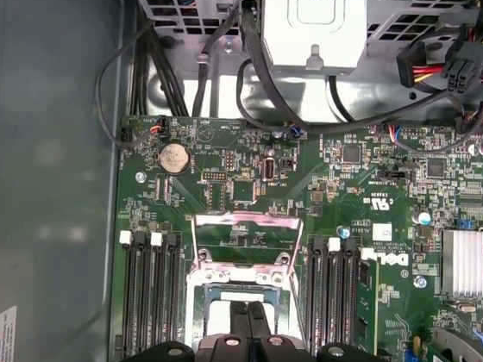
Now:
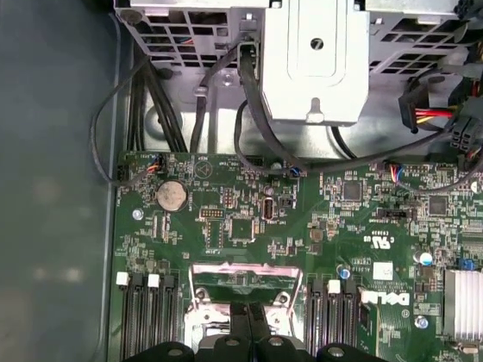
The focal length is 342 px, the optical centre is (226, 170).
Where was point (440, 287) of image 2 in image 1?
[438, 247]
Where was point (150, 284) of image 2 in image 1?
[153, 243]
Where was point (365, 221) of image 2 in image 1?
[364, 183]
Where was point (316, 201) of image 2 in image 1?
[317, 163]
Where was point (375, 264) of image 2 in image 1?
[375, 225]
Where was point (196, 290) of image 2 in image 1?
[198, 250]
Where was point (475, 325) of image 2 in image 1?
[473, 283]
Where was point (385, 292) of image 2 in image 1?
[384, 253]
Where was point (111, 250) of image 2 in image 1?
[114, 212]
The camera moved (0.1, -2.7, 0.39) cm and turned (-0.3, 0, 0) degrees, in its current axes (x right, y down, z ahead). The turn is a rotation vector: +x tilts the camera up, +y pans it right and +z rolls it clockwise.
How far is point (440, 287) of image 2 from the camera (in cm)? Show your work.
Same point in image 1: (438, 247)
Lens distortion: small
Without the rotation = (438, 247) rotated by (0.3, 0, 0) degrees = (438, 245)
Disparity in y = 245 - 287 = -42 px
Pixels from centre = 245 - 170 = 75 px
Depth = (focal length * move down - pixels from centre * move ahead) / disparity = (342 * (-2.7) - 75 * 0.39) / (-42) = (-923.4 - 29.25) / (-42) = -952.65 / (-42) = 22.7 cm
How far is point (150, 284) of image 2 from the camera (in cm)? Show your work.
Same point in image 1: (153, 243)
Lens distortion: small
Without the rotation = (153, 243) rotated by (0.3, 0, 0) degrees = (153, 241)
Disparity in y = 241 - 284 = -43 px
Pixels from centre = 241 - 170 = 71 px
Depth = (focal length * move down - pixels from centre * move ahead) / disparity = (342 * (-2.7) - 71 * 0.39) / (-43) = (-923.4 - 27.69) / (-43) = -951.09 / (-43) = 22.1 cm
